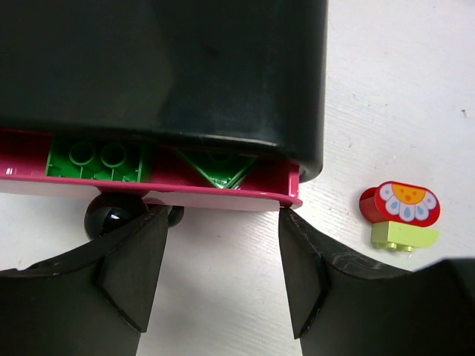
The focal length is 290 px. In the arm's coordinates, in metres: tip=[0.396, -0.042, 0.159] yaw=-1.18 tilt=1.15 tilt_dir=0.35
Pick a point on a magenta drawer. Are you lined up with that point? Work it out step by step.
Magenta drawer: at (223, 199)
Spot straight below the gripper: (221, 213)
Error right in the picture ≈ 0.000 m
Error up in the picture ≈ 0.004 m
Picture right, in the arm's axes = (cos(yaw), sin(yaw)) = (cos(-1.18), sin(-1.18)) = (0.381, -0.925)
Picture up, in the arm's axes = (-sin(yaw), cos(yaw)) = (0.925, 0.381)
Move = error right × picture right + error up × picture up = 0.000 × (0.381, -0.925) + 0.004 × (0.925, 0.381) = (0.004, 0.002) m
New position = tip + move = (0.396, -0.042) + (0.004, 0.002) = (0.400, -0.040) m
Distance to move = √(0.004² + 0.002²) = 0.004 m
Lined up (within 0.02 m)? 0.004 < 0.02, so yes
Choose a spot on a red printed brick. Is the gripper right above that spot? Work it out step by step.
Red printed brick: at (401, 202)
Spot straight below the gripper: (221, 213)
Error right in the picture ≈ 0.171 m
Error up in the picture ≈ 0.028 m
Picture right, in the arm's axes = (cos(yaw), sin(yaw)) = (cos(-1.18), sin(-1.18)) = (0.381, -0.925)
Picture up, in the arm's axes = (-sin(yaw), cos(yaw)) = (0.925, 0.381)
Move = error right × picture right + error up × picture up = 0.171 × (0.381, -0.925) + 0.028 × (0.925, 0.381) = (0.091, -0.148) m
New position = tip + move = (0.396, -0.042) + (0.091, -0.148) = (0.487, -0.190) m
Distance to move = √(0.091² + (-0.148)²) = 0.174 m
Lined up (within 0.02 m)? 0.174 ≥ 0.02, so no
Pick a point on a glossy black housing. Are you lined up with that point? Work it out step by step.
Glossy black housing: at (163, 67)
Spot straight below the gripper: (221, 213)
Error right in the picture ≈ -0.027 m
Error up in the picture ≈ 0.057 m
Picture right, in the arm's axes = (cos(yaw), sin(yaw)) = (cos(-1.18), sin(-1.18)) = (0.381, -0.925)
Picture up, in the arm's axes = (-sin(yaw), cos(yaw)) = (0.925, 0.381)
Move = error right × picture right + error up × picture up = -0.027 × (0.381, -0.925) + 0.057 × (0.925, 0.381) = (0.042, 0.047) m
New position = tip + move = (0.396, -0.042) + (0.042, 0.047) = (0.438, 0.005) m
Distance to move = √(0.042² + 0.047²) = 0.063 m
Lined up (within 0.02 m)? 0.063 ≥ 0.02, so no
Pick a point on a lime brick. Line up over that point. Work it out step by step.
Lime brick: at (401, 236)
Spot straight below the gripper: (221, 213)
Error right in the picture ≈ 0.167 m
Error up in the picture ≈ -0.003 m
Picture right, in the arm's axes = (cos(yaw), sin(yaw)) = (cos(-1.18), sin(-1.18)) = (0.381, -0.925)
Picture up, in the arm's axes = (-sin(yaw), cos(yaw)) = (0.925, 0.381)
Move = error right × picture right + error up × picture up = 0.167 × (0.381, -0.925) + (-0.003) × (0.925, 0.381) = (0.061, -0.156) m
New position = tip + move = (0.396, -0.042) + (0.061, -0.156) = (0.457, -0.198) m
Distance to move = √(0.061² + (-0.156)²) = 0.168 m
Lined up before moving (within 0.02 m)? 0.168 ≥ 0.02, so no
